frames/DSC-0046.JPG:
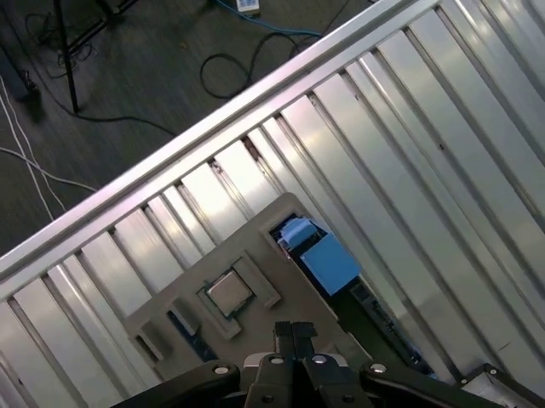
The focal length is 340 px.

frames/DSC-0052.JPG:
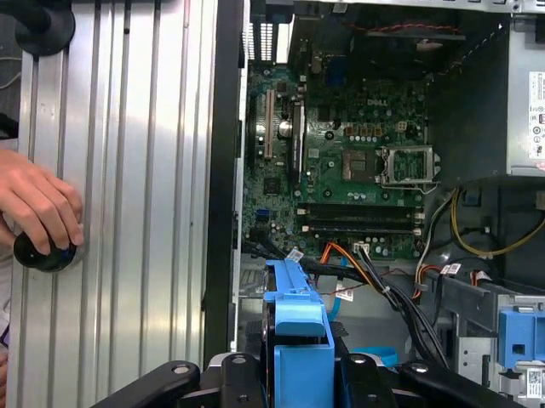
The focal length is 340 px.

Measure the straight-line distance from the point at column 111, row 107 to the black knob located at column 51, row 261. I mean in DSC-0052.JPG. 21.2 centimetres.
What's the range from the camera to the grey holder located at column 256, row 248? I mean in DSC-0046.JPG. 32.4 centimetres.
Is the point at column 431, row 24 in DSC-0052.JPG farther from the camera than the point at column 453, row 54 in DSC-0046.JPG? No.
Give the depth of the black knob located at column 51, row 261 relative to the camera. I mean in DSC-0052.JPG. 40.2 centimetres.
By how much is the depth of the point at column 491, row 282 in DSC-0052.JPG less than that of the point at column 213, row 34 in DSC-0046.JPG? 81.6 centimetres.
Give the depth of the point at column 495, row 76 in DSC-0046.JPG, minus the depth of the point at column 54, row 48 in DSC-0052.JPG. -10.4 centimetres.
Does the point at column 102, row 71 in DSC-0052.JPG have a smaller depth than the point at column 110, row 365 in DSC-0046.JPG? No.
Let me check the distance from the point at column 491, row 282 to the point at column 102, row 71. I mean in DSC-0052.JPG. 55.0 centimetres.
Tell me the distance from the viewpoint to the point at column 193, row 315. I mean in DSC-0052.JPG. 44.8 centimetres.
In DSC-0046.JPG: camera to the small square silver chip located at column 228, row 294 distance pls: 31.5 centimetres.
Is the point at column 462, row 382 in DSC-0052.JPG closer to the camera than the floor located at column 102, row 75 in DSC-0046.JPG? Yes.
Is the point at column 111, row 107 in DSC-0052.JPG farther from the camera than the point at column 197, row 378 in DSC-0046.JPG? Yes.
